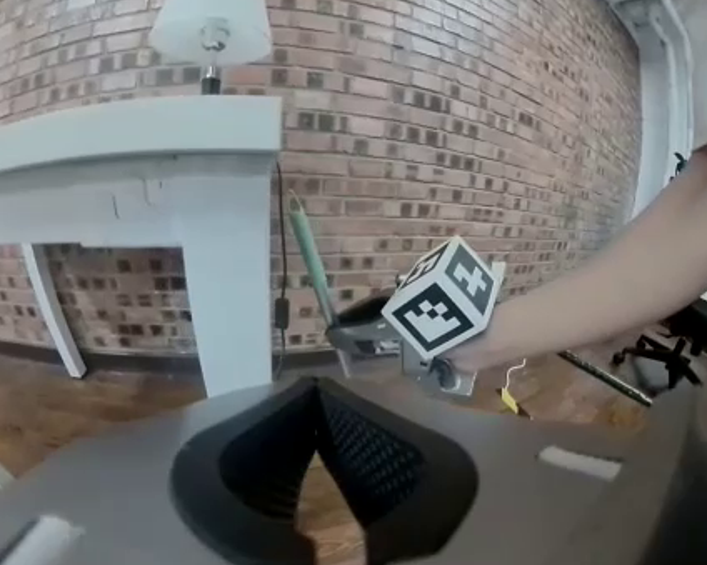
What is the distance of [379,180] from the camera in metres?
0.753

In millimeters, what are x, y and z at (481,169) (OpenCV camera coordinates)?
(498, -418, 870)

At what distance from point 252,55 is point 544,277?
1665 mm

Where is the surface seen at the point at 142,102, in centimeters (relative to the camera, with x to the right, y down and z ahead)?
(-8.4, -7.3, 6.4)

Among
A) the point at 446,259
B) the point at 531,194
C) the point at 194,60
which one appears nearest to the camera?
the point at 446,259

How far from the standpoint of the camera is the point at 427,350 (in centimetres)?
22.9

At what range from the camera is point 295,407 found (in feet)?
0.299

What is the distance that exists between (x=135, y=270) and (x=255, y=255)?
0.763 metres

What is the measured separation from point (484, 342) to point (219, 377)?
0.743ft

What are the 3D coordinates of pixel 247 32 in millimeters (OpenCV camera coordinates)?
(-166, -429, 283)

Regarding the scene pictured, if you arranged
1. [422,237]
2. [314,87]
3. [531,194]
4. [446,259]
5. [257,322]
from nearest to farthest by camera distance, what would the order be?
[257,322] → [446,259] → [314,87] → [422,237] → [531,194]

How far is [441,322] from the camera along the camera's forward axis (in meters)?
0.212

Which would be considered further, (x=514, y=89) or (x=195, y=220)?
(x=514, y=89)

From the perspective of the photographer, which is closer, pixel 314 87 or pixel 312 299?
pixel 314 87

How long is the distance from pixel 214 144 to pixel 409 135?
79.8 cm

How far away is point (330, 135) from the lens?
2.116ft

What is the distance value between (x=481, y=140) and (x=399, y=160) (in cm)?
36.7

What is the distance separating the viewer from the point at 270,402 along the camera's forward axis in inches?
3.31

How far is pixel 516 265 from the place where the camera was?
45.94 inches

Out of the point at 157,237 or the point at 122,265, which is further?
the point at 122,265

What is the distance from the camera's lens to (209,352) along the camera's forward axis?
0.152m

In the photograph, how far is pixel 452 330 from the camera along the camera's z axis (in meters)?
0.211

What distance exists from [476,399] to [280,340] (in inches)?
30.61
